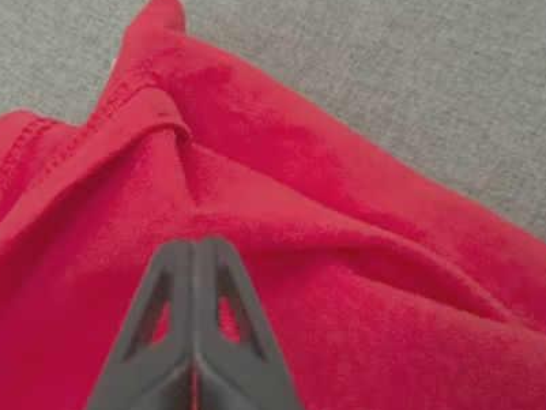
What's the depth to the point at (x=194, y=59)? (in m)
0.168 metres
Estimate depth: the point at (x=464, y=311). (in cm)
13.9 centimetres
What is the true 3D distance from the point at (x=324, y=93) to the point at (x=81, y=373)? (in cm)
9.7 centimetres
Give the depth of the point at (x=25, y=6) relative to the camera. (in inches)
9.0 inches
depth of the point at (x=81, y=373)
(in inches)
5.8 inches
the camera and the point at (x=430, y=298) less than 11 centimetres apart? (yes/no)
no
